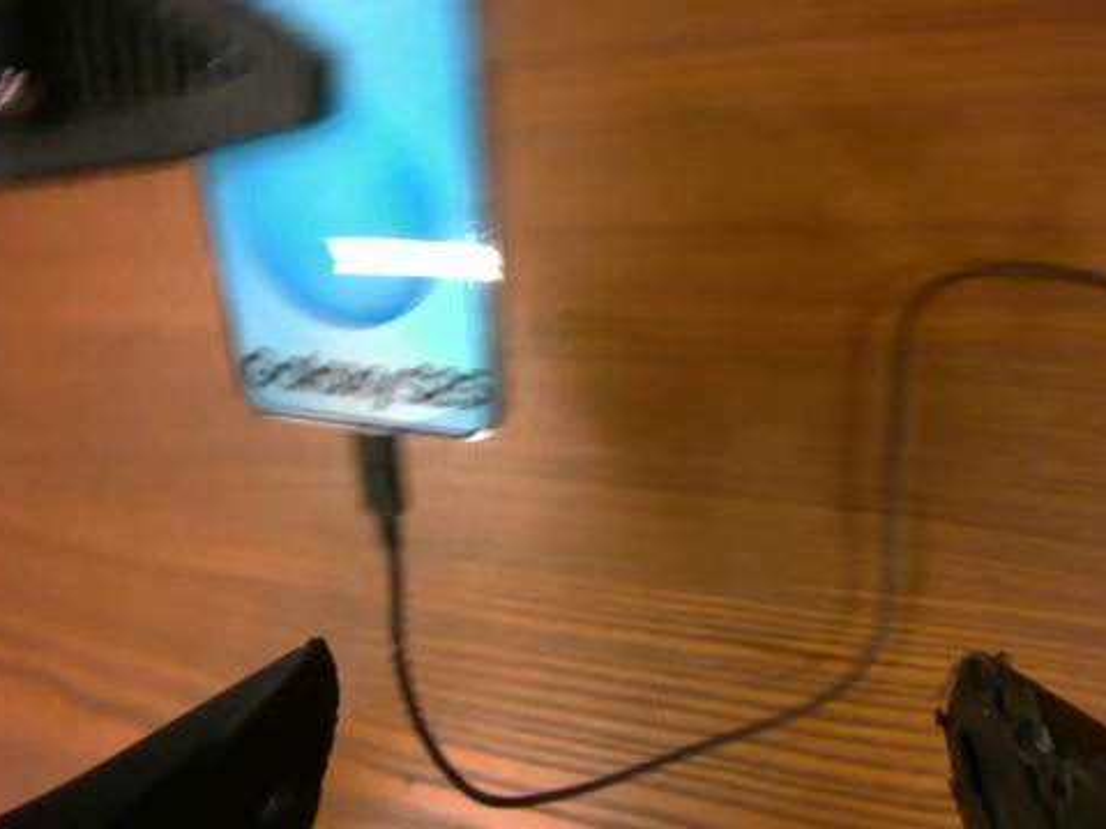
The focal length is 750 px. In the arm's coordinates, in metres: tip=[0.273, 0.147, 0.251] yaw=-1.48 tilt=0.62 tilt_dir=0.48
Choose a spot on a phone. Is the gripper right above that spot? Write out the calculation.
Phone: at (351, 210)
Going straight down, the gripper lands at: (792, 567)
Error right in the image ≈ -0.073 m
Error up in the image ≈ 0.085 m
Image right, in the arm's axes = (cos(yaw), sin(yaw)) = (cos(-1.48), sin(-1.48)) = (0.091, -0.996)
Image up, in the arm's axes = (-sin(yaw), cos(yaw)) = (0.996, 0.091)
Move = error right × image right + error up × image up = -0.073 × (0.091, -0.996) + 0.085 × (0.996, 0.091) = (0.078, 0.080) m
New position = tip + move = (0.273, 0.147) + (0.078, 0.080) = (0.351, 0.227) m
Distance to move = √(0.078² + 0.080²) = 0.112 m
Lined up (within 0.02 m)? 0.112 ≥ 0.02, so no
